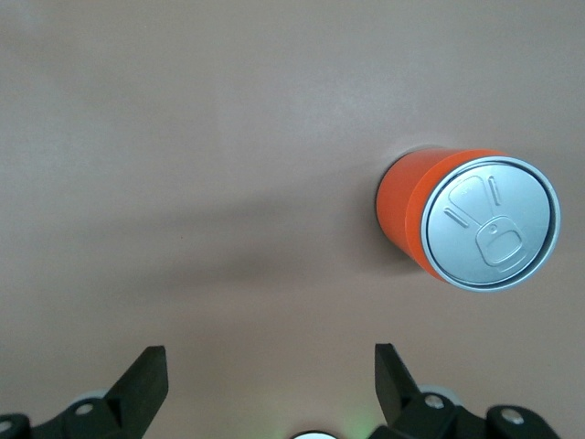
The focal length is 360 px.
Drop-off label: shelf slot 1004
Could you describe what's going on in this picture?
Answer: An orange can with a silver pull-tab lid stands on a plain, slightly shiny surface, seen from above and casting a soft shadow to its left. Two black gripper fingers reach in from the bottom edge, and nothing is held between them.
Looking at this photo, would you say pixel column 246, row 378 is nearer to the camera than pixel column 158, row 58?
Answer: No.
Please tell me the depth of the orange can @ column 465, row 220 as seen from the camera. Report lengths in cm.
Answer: Roughly 41.4 centimeters from the viewpoint.
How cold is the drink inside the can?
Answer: Can't tell from the photo.
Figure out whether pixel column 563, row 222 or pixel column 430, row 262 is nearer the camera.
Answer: Pixel column 430, row 262, it seems.
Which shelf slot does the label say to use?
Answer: The label says shelf slot 1004.
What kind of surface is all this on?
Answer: It's a plain, smooth, greyish-beige surface with a slight sheen.
